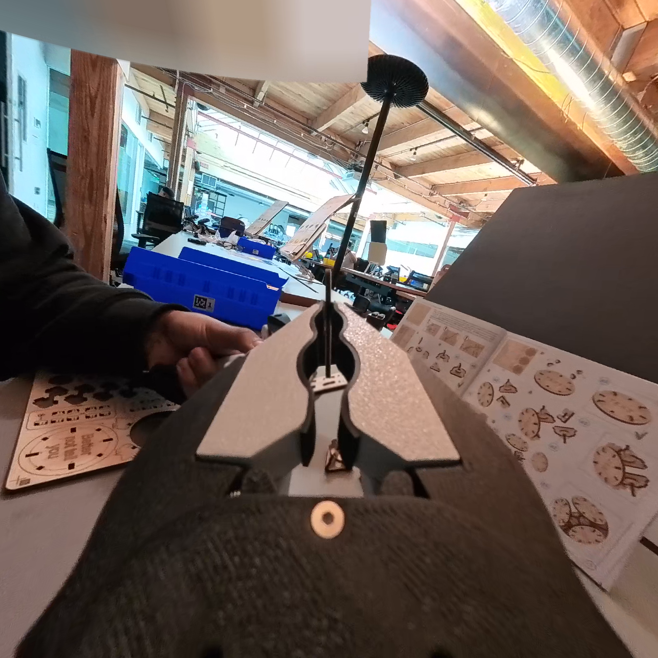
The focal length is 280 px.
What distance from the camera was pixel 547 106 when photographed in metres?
2.734

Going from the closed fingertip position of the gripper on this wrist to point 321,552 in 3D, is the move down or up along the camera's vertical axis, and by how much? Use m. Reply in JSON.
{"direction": "down", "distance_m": 0.052}

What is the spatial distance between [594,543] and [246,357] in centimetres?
33.2

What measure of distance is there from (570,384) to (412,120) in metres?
5.861

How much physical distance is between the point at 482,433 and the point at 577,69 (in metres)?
3.336

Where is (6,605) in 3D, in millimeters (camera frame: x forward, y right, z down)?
(125, -146, 125)

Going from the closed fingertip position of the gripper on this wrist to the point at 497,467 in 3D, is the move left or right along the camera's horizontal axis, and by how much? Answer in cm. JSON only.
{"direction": "right", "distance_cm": 3.8}

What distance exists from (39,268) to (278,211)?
2.352 meters

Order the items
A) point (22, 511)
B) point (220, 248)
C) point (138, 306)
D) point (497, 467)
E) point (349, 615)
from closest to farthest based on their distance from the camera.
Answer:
1. point (349, 615)
2. point (497, 467)
3. point (22, 511)
4. point (138, 306)
5. point (220, 248)

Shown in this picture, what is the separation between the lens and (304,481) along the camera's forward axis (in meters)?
0.239

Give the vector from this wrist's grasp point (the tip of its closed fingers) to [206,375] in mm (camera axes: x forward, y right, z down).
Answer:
(73, -100, 52)

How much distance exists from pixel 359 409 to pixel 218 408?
1.53 inches

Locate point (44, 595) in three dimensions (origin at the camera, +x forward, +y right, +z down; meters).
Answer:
(0.131, -0.135, 0.127)

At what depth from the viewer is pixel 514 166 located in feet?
14.329

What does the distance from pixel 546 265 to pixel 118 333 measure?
0.539m

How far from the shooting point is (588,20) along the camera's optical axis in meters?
2.309

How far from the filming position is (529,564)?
45 mm

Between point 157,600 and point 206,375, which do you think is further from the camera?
point 206,375

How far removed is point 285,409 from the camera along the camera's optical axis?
0.248 feet

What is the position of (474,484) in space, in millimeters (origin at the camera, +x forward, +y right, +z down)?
(59, 31, 33)

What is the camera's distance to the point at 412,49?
2.208 metres

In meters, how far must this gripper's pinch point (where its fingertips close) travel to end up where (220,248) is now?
1.772

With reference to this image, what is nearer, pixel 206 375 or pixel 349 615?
pixel 349 615

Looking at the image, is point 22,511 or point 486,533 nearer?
point 486,533

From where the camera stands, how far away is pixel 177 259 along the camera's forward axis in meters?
0.506

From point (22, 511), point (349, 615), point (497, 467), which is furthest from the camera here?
point (22, 511)

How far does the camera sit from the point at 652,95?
9.266 feet
